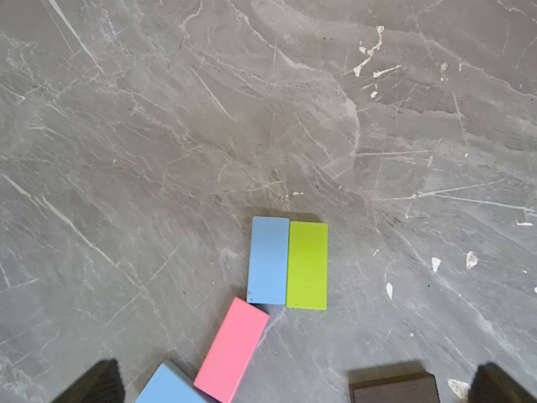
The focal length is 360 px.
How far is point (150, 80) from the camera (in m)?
0.33
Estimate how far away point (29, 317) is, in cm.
26.8
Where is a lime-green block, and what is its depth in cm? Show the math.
Position in the image: (310, 234)
Edges: (288, 264), (328, 266)
Span in the image = sqrt((328 - 288)^2 + (266 - 264)^2) = 40 px
True span: about 3.0 cm
Depth = focal length * true span / span in the image = 360 * 3.0 / 40 = 27.0 cm
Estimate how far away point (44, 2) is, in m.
0.35
